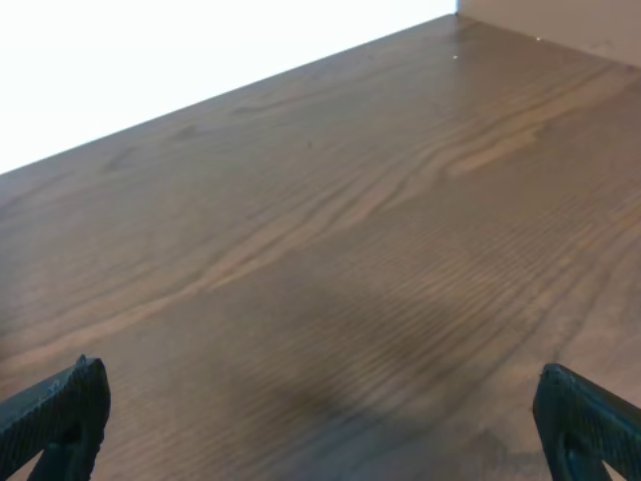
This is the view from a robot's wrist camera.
Between the surface at 594,433 and the surface at 277,373, the distance is 21 cm.
Comparing the surface at 318,82 and the surface at 128,393, the smaller distance from the camera belongs to the surface at 128,393.
The z-distance from the camera to the surface at 592,294 is 26 cm.
